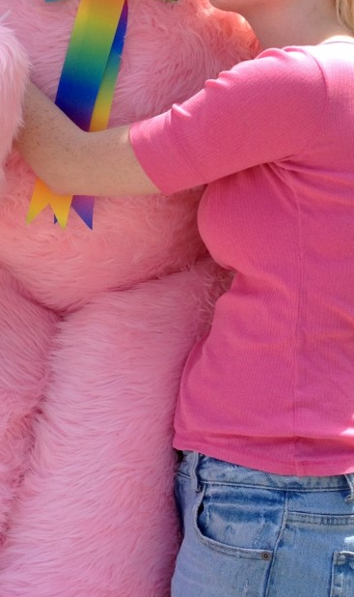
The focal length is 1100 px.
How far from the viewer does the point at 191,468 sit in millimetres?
1783

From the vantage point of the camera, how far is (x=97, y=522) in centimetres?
175

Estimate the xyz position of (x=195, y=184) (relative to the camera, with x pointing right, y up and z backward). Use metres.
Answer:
(0.03, 0.17, -1.68)

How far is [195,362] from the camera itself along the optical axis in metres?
1.83

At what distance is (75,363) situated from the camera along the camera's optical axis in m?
1.84

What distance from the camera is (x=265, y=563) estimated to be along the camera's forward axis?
1704mm

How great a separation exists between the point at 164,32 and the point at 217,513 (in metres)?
0.78

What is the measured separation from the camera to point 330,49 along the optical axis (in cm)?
169

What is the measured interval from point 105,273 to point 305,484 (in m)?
0.47

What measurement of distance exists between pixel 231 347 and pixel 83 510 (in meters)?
0.34

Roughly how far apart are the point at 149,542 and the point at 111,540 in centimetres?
7

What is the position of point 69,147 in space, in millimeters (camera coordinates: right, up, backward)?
(-164, 231, -1679)

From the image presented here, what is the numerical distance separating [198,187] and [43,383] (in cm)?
42

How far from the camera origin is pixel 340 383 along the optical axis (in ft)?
5.72

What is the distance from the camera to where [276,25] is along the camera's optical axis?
1810 mm

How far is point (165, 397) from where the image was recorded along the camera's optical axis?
1.85 metres

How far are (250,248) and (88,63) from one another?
0.39m

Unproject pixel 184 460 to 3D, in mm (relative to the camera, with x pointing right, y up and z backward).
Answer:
(11, -258, -1815)
